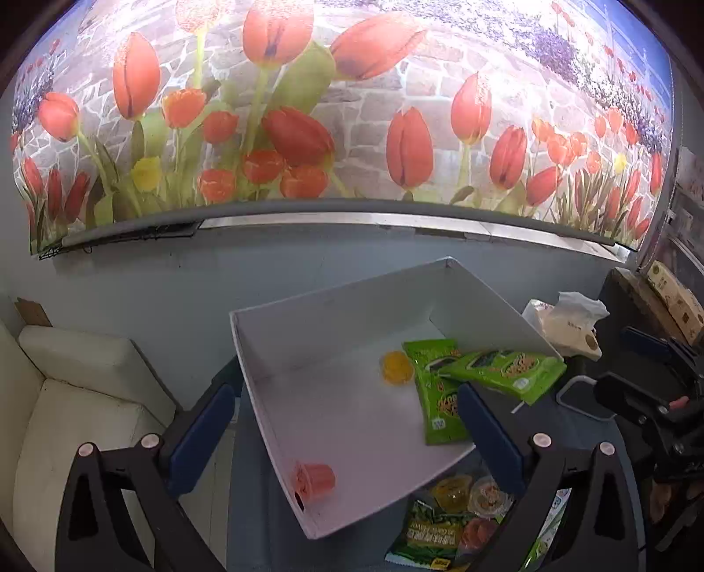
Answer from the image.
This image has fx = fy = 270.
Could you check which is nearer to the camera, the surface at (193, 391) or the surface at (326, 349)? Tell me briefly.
Looks like the surface at (326, 349).
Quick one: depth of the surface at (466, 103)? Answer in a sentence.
I'd say 235 mm.
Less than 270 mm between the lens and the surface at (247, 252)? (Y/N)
N
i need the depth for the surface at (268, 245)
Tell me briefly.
Roughly 391 mm.
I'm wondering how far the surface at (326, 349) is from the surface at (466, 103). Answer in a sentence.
It's about 356 mm.
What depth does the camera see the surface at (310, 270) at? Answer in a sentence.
That's 425 mm.
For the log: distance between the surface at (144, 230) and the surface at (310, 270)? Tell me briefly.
Somewhere around 274 mm.
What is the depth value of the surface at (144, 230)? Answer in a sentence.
Its depth is about 306 mm.
